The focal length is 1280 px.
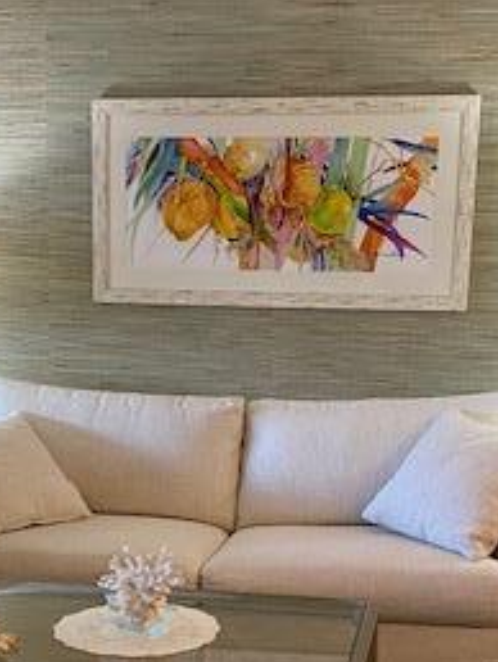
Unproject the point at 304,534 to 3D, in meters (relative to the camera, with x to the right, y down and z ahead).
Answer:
(0.17, 0.62, 3.88)

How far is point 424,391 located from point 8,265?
155 centimetres

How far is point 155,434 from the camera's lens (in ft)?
13.8

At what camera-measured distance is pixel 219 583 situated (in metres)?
3.55

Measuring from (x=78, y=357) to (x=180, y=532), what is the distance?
1010 millimetres

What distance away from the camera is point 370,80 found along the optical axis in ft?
14.5

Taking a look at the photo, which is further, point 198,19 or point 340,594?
point 198,19

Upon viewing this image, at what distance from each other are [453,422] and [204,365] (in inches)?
40.7

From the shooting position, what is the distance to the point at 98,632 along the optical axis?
2845 mm

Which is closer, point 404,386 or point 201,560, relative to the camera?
point 201,560

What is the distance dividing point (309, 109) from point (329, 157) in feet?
0.56

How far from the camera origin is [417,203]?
172 inches

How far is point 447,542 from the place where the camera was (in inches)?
141

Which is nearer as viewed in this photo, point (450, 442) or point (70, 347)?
point (450, 442)

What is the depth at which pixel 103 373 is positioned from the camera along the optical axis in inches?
182

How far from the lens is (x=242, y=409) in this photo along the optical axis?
4.31m

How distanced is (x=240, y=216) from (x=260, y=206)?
78 mm

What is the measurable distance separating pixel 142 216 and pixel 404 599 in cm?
175

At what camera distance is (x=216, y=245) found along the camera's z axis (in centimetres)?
451

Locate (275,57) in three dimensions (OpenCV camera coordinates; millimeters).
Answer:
(84, -900, 4466)

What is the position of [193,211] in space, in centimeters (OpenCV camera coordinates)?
(-19, -40, 451)
